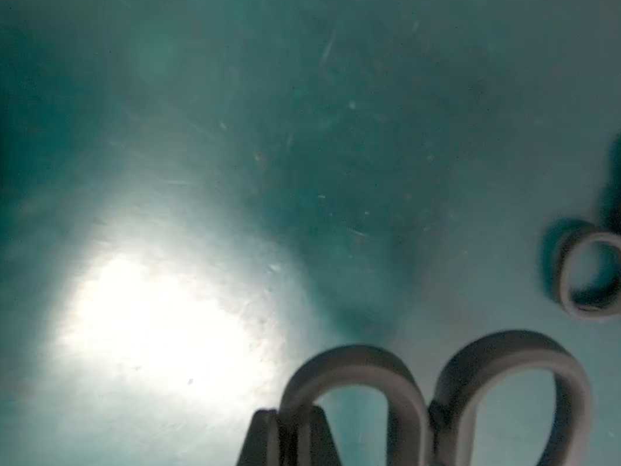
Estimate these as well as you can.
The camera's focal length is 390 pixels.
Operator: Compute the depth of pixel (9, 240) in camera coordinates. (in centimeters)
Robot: 11.8 cm, roughly.
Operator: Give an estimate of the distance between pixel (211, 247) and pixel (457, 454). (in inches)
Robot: I'd say 3.4 in.
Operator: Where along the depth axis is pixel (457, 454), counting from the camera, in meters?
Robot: I'd say 0.098 m.
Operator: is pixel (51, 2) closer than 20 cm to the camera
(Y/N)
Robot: Y.
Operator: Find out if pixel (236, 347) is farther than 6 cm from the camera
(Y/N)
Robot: Y.
